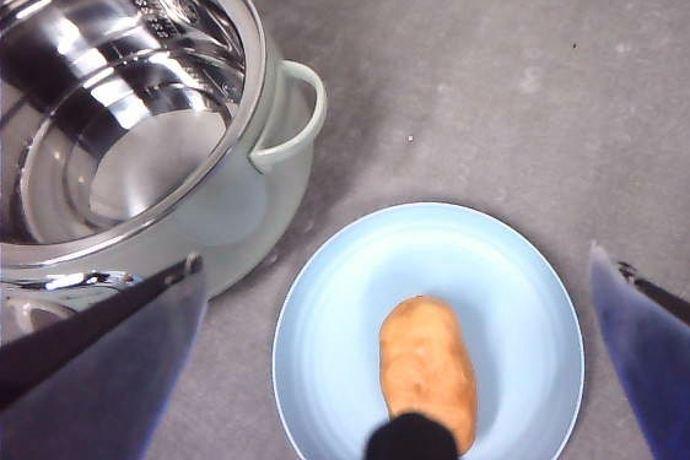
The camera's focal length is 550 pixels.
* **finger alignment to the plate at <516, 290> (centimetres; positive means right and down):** [+8.0, +15.0]
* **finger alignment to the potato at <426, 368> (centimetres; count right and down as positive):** [+1.4, +15.5]
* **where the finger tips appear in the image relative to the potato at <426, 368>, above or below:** above
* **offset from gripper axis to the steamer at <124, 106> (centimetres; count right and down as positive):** [-22.9, +4.9]
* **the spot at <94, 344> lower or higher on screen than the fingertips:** lower
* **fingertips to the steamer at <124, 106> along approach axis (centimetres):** 33.1
